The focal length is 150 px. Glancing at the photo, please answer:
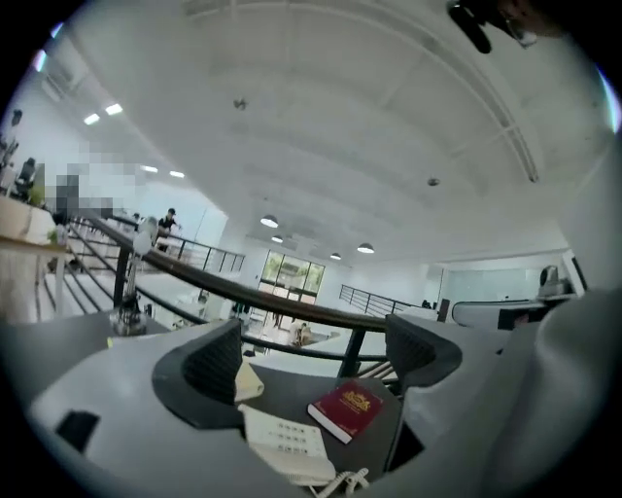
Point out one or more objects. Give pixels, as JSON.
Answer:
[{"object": "telephone", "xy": [289, 444]}, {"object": "red book", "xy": [351, 410]}]

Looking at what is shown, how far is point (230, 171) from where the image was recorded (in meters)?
3.724

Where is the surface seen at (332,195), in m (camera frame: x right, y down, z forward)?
(0.622, -1.570, 4.231)

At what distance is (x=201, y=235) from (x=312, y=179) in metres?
4.444

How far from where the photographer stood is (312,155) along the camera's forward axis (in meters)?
3.054

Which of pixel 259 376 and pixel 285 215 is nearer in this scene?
pixel 259 376

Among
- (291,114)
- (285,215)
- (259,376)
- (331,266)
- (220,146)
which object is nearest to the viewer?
(259,376)

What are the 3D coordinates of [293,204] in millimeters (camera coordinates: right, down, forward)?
(-649, -1547, 5173)

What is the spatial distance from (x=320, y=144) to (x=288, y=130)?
722mm

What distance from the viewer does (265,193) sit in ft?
15.870

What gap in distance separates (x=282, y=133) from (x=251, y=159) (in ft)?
4.467

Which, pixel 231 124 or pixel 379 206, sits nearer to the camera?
pixel 231 124

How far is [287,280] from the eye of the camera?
7.439 meters

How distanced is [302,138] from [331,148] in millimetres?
644

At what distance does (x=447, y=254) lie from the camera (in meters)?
2.857

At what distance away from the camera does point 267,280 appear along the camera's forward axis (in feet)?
23.700

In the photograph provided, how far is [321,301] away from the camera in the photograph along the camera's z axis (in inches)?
294.33

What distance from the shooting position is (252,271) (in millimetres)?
7020
